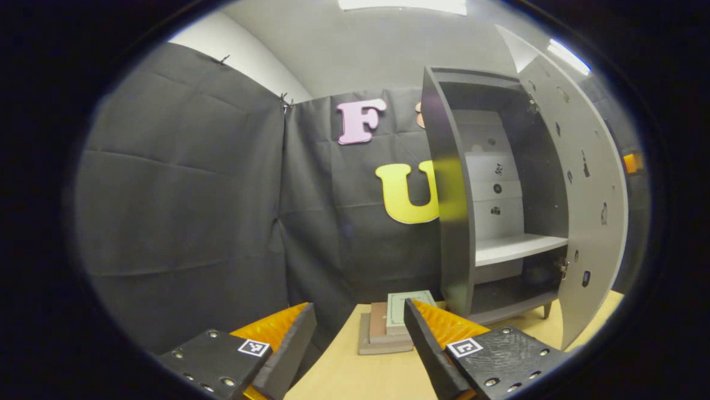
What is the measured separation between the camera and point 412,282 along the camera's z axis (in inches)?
32.52

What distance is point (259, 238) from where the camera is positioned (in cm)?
80.6

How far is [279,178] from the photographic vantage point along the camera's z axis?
1.03m

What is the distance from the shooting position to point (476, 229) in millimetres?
641

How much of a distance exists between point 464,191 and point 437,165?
285 mm

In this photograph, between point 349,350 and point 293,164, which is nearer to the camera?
point 349,350

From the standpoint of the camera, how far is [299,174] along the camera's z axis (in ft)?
3.31

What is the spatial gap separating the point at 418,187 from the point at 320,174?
0.51 m

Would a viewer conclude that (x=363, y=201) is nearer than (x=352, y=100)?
Yes

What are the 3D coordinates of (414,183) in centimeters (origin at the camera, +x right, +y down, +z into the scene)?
(28.3, -9.2, 89.0)

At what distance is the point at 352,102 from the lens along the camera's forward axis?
1.07 meters

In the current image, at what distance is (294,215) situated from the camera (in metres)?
0.97

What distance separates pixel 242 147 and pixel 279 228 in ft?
1.68

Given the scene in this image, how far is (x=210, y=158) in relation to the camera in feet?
1.96

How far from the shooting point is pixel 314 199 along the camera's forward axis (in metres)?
0.97

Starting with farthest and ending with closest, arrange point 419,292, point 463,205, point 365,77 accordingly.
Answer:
1. point 365,77
2. point 419,292
3. point 463,205

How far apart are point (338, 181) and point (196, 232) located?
70.9 centimetres

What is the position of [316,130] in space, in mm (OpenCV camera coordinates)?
(-228, -463, 1055)

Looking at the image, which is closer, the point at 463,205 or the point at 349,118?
the point at 463,205

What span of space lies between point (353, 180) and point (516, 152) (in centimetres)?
80.0

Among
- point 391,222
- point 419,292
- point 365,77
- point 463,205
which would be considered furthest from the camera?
point 365,77

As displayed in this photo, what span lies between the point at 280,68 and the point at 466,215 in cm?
250.2

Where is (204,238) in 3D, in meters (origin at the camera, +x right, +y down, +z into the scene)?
(-0.544, 0.151, 0.524)
